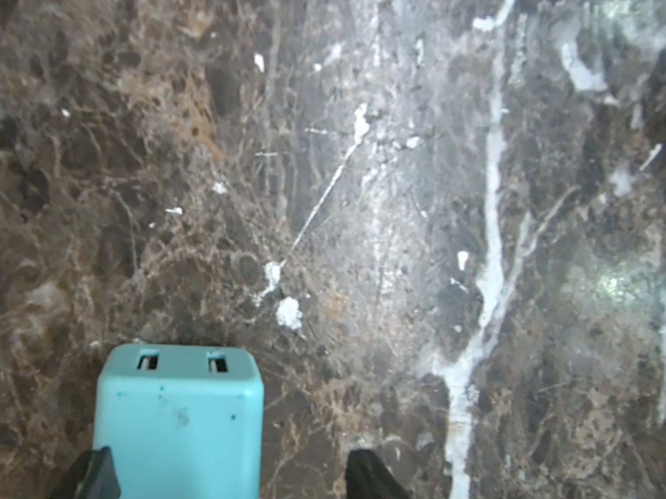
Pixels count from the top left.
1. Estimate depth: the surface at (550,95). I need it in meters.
0.152 meters
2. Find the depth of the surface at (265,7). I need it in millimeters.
114 millimeters
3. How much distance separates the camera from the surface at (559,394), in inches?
6.8 inches
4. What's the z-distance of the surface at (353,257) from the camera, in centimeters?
13.5 centimeters
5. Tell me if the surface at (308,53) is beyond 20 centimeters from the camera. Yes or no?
no
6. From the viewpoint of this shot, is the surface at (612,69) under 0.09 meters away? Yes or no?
no
